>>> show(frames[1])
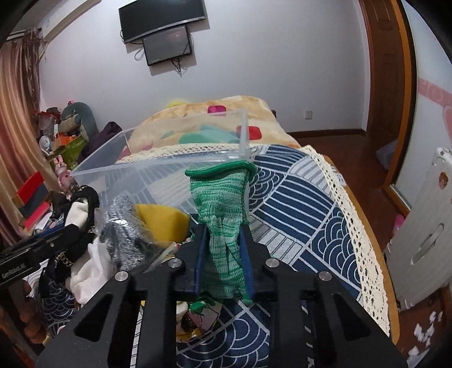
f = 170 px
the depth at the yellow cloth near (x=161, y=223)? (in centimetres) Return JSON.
{"result_cm": 14.1}
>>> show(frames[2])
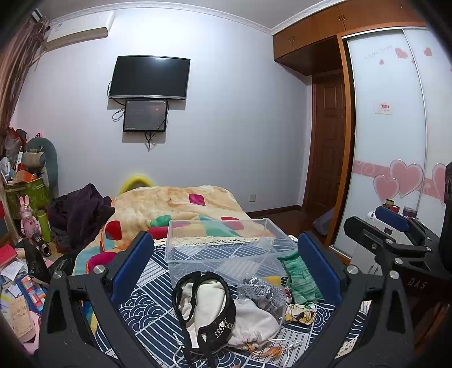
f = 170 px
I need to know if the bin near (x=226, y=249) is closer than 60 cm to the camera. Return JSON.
{"result": true}
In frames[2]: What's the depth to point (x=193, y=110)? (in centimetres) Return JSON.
{"result_cm": 153.5}
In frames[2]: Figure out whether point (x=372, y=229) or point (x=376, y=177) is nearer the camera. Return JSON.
{"result": "point (x=372, y=229)"}
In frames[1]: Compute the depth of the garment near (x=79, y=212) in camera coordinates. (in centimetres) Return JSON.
{"result_cm": 14.1}
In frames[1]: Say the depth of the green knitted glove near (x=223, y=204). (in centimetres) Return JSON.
{"result_cm": 11.9}
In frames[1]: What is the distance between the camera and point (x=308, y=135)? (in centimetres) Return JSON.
{"result_cm": 162.8}
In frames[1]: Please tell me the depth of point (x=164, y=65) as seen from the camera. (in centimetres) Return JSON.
{"result_cm": 116.3}
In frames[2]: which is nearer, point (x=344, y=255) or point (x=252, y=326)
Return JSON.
{"result": "point (x=252, y=326)"}
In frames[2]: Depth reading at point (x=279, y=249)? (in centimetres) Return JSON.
{"result_cm": 36.9}
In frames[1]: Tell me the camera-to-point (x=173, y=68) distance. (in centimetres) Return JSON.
{"result_cm": 119.0}
